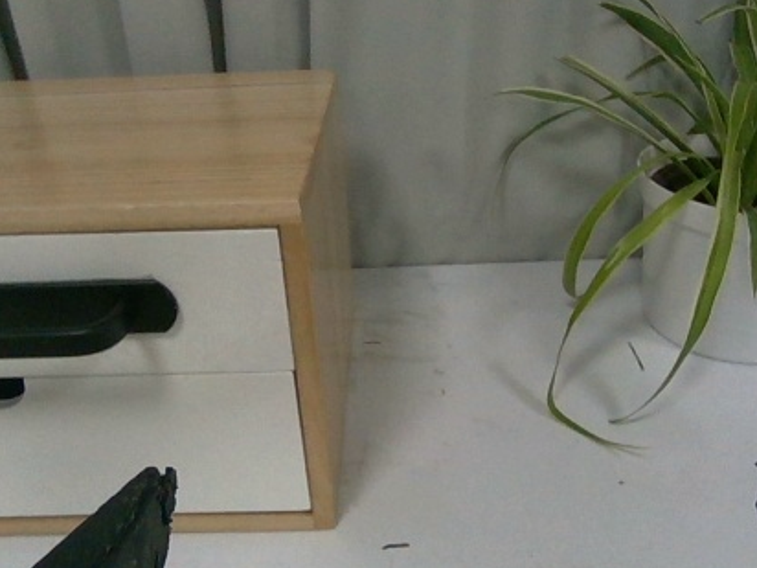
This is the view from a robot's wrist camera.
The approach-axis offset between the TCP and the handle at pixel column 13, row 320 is 21.2 centimetres.
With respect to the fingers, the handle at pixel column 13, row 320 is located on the left.
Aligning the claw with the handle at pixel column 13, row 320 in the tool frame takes 17.8 centimetres to the left and 10.5 centimetres down.
